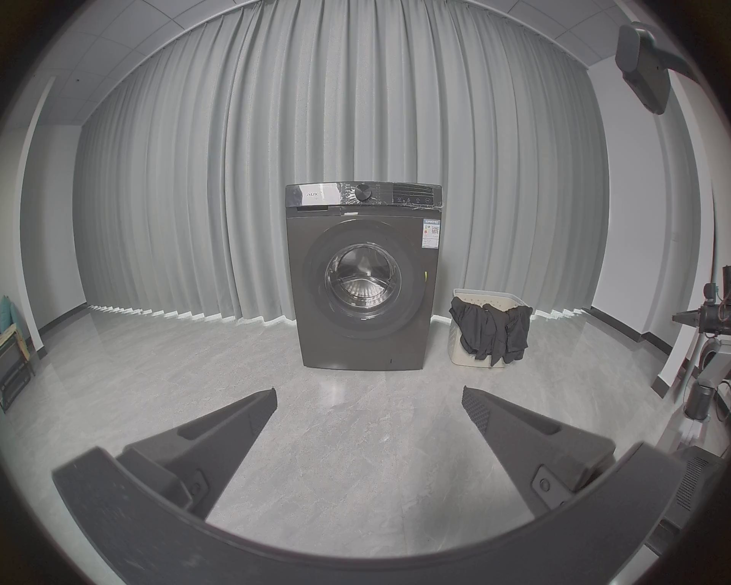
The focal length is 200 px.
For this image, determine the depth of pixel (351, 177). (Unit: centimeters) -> about 113 centimeters
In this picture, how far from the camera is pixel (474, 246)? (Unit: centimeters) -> about 130 centimeters
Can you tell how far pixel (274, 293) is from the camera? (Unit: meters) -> about 1.38 meters
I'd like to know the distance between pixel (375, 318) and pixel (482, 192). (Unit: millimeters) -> about 1166 millimeters
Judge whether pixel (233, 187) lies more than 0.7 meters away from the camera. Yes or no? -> yes
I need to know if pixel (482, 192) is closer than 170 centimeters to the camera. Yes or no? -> yes
